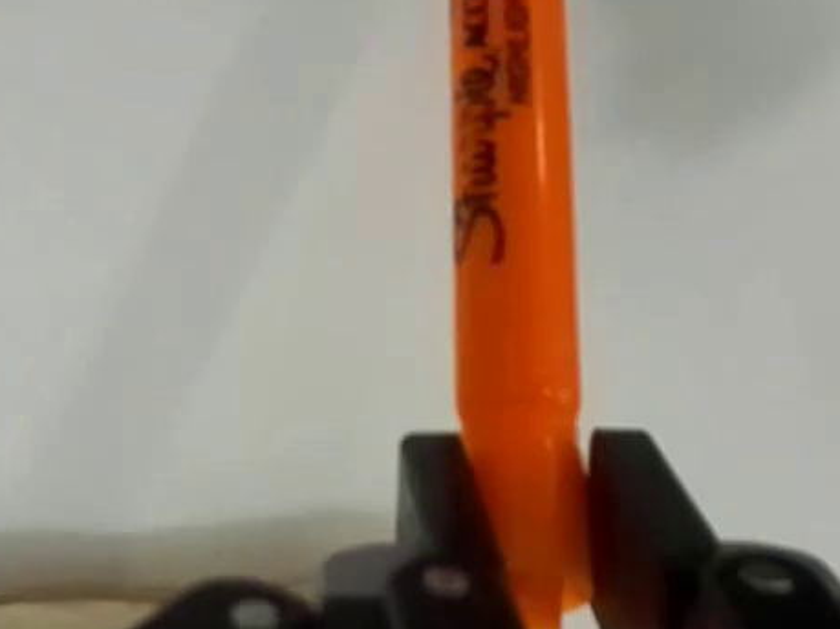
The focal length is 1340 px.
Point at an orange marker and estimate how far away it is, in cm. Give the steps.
Location: (509, 63)
Endpoints: (455, 258), (574, 253)
Span in the image = sqrt((574 - 455)**2 + (258 - 253)**2) = 119 px
True span ~ 1.6 cm
Depth = focal length * true span / span in the image = 1340 * 1.6 / 119 = 18.0 cm
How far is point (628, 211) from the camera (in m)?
0.264
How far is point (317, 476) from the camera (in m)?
0.262
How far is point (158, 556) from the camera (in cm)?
26.1
